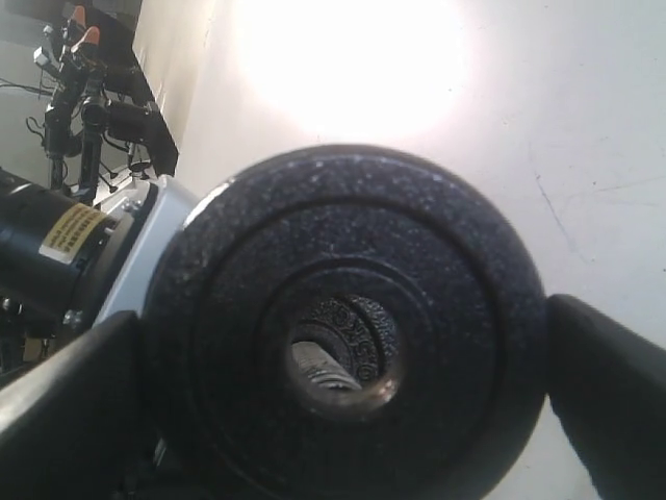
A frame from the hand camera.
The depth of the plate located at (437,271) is 9.8 cm.
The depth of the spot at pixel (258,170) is 9.5 cm.
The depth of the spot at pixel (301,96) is 51.8 cm.
